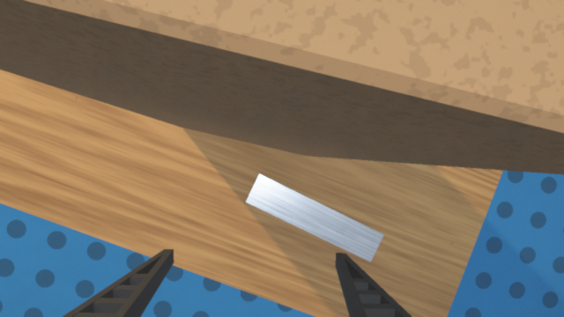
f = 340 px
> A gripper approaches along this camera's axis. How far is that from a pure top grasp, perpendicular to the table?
About 4 degrees
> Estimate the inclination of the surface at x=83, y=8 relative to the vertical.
About 45 degrees
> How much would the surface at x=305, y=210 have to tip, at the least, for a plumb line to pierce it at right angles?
About 0 degrees
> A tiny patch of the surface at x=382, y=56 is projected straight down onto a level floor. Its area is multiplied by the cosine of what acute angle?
About 0 degrees
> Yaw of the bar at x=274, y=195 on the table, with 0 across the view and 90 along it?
About 26 degrees
